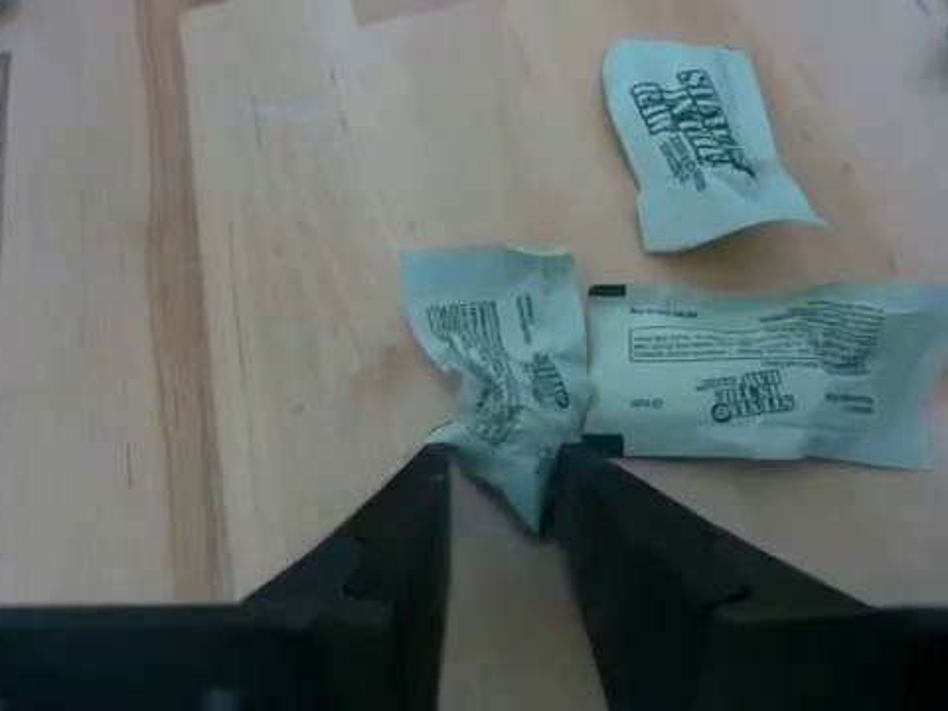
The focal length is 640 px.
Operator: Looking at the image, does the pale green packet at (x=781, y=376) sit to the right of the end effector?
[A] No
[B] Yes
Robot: [B]
